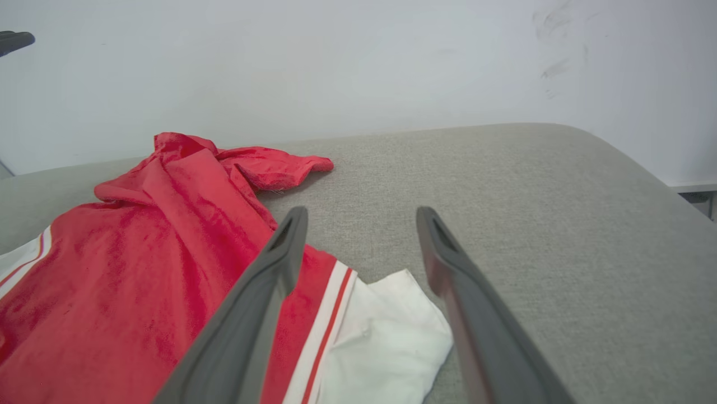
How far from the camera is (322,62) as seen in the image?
50.9 cm

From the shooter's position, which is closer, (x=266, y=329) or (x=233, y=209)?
(x=266, y=329)

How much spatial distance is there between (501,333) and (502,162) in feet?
0.948

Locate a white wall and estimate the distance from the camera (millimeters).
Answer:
(336, 68), 514 millimeters

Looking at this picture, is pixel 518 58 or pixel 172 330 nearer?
pixel 172 330

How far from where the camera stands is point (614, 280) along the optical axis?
187 millimetres

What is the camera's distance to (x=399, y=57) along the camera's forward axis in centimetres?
50.0

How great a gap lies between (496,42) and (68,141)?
98.2 cm

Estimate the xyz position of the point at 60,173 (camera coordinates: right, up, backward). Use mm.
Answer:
(-497, 42, -434)

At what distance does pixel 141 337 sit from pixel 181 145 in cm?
29.2

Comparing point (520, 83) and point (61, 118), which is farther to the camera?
point (61, 118)

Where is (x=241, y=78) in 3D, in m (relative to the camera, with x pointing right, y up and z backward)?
(-0.226, 0.236, -0.532)

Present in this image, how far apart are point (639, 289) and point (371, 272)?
190 millimetres

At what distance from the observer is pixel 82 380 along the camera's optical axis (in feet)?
0.530

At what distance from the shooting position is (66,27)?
482 millimetres

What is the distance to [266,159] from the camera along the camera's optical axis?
1.142 feet

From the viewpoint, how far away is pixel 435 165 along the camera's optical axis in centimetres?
31.4

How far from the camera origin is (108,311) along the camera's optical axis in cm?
19.8
